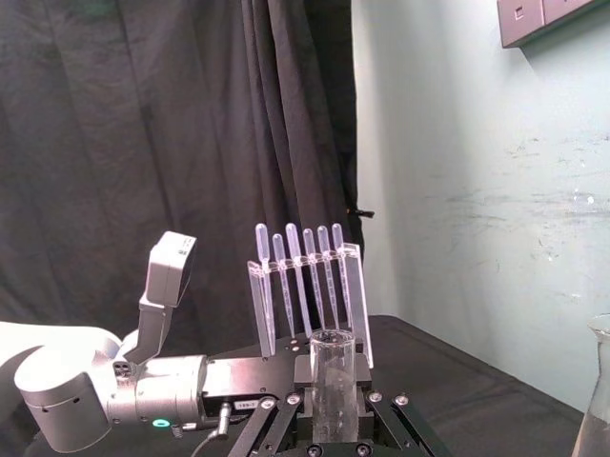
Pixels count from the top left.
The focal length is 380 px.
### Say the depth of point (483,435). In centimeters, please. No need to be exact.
40 centimeters

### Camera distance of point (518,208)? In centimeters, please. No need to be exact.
78 centimeters

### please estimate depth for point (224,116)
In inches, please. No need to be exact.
46 inches

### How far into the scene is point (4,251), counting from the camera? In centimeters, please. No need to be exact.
110 centimeters

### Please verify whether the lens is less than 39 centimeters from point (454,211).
no

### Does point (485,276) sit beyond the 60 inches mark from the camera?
no

